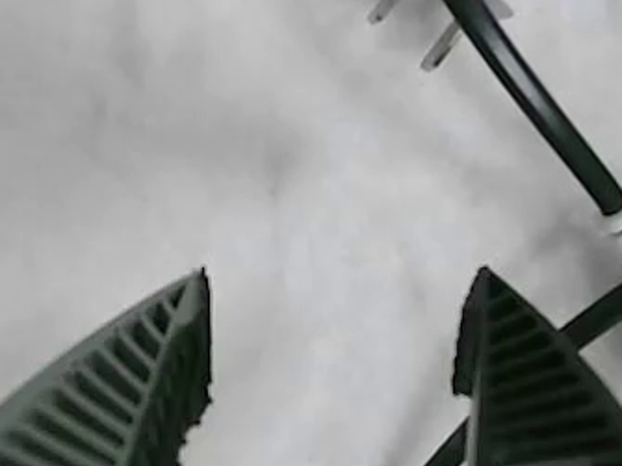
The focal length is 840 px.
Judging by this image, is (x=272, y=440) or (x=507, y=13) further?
(x=272, y=440)

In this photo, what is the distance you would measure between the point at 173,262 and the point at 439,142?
50 mm

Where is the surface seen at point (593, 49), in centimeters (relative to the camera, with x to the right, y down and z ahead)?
(4.6, -3.0, 14.1)

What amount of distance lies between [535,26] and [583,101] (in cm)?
1.5

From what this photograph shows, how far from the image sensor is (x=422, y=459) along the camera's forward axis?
0.161 metres

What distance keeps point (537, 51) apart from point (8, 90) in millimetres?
88

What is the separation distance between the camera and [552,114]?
12.2cm

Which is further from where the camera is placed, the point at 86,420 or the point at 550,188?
the point at 550,188

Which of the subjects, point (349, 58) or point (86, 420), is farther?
point (349, 58)

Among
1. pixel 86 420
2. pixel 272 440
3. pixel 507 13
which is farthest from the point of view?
pixel 272 440

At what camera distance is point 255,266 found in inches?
5.81

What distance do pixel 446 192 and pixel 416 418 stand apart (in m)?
0.042

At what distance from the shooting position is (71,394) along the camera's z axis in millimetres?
100

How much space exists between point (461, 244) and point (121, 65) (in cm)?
6.6

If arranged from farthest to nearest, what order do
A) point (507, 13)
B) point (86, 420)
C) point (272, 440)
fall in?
1. point (272, 440)
2. point (507, 13)
3. point (86, 420)

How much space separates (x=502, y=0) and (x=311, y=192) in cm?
4.4

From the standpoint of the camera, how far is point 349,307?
151mm

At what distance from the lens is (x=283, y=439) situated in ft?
0.515

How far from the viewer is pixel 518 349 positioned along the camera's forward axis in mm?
113

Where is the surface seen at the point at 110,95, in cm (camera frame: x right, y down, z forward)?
(-3.3, -2.3, 13.7)

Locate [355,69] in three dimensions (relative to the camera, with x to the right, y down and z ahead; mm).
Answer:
(7, -27, 139)

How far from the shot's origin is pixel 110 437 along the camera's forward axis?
0.314ft

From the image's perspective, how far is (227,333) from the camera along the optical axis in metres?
0.151
